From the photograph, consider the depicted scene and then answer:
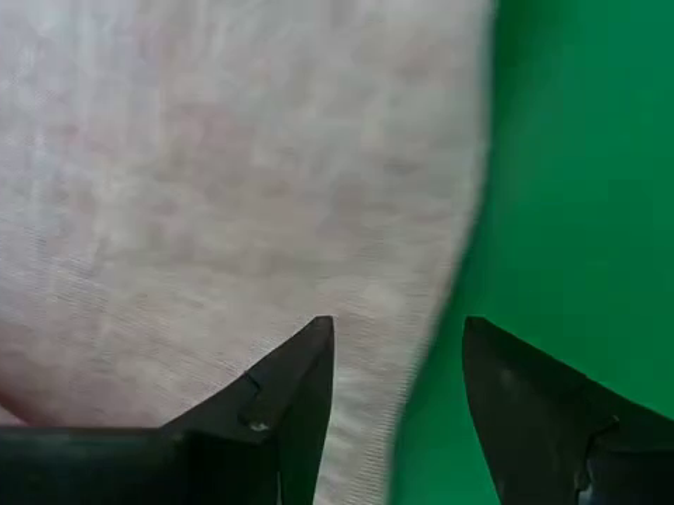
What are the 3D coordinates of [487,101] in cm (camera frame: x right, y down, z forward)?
(4.5, -4.5, 13.4)

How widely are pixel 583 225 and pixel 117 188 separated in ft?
0.543

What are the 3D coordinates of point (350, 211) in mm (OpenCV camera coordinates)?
(4, -13, 149)

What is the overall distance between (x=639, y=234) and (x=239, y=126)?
0.130m

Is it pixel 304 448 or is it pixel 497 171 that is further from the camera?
pixel 497 171

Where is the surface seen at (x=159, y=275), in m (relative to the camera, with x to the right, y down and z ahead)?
(-0.067, 0.009, 0.173)

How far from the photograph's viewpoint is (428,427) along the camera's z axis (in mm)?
139

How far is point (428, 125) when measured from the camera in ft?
0.459

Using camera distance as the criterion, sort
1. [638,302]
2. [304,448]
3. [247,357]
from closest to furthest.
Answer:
[304,448]
[638,302]
[247,357]

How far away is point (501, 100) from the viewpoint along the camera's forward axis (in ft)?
0.436

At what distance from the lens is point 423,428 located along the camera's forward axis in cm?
14.0

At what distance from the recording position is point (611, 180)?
0.401ft

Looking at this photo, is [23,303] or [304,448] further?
[23,303]

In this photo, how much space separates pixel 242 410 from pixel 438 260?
0.091 m

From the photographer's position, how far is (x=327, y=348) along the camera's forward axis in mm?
90

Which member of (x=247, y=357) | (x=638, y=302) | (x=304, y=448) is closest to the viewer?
(x=304, y=448)

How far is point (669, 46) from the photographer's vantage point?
11.8 centimetres

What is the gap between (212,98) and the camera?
16.6 centimetres

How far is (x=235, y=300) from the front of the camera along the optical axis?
16.3 cm

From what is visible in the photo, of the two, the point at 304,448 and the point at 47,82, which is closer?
the point at 304,448

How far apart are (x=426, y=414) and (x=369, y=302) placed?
1.53 inches

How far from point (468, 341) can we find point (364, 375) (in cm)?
5.8
